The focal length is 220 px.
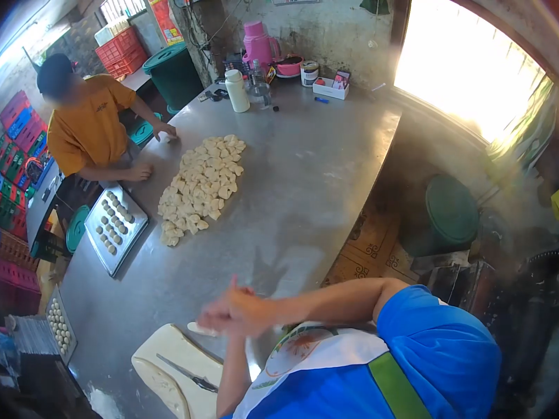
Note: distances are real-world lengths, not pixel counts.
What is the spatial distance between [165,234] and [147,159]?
0.483 m

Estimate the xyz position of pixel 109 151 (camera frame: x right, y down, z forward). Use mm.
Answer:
(-927, -319, 871)

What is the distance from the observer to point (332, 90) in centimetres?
103.4

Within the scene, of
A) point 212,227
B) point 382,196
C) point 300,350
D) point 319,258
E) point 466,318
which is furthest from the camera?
point 382,196

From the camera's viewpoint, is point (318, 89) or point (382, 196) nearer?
point (318, 89)

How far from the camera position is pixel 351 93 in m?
1.034

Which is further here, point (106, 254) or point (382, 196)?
point (382, 196)

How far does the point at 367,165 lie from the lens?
2.832 ft

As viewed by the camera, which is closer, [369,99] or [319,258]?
[319,258]

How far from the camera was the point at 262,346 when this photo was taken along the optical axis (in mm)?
588

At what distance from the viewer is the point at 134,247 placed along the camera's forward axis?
779 mm

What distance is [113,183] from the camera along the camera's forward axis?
92.2 centimetres

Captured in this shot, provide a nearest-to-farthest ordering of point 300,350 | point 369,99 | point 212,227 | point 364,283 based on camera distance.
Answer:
1. point 300,350
2. point 364,283
3. point 212,227
4. point 369,99

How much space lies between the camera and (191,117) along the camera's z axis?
112.6 centimetres

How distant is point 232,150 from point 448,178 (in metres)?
1.267

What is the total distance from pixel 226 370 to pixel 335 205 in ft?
2.152

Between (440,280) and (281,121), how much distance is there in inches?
48.38

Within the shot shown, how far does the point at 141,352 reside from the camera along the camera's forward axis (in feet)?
1.842

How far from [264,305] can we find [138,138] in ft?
6.634

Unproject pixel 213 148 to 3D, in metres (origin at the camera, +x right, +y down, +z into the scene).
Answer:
(-0.273, -0.254, 0.839)

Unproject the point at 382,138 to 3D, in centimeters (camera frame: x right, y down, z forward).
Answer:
(48.9, -34.1, 89.9)

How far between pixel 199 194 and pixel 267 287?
42.0 cm

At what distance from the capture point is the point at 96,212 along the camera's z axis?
2.822 ft
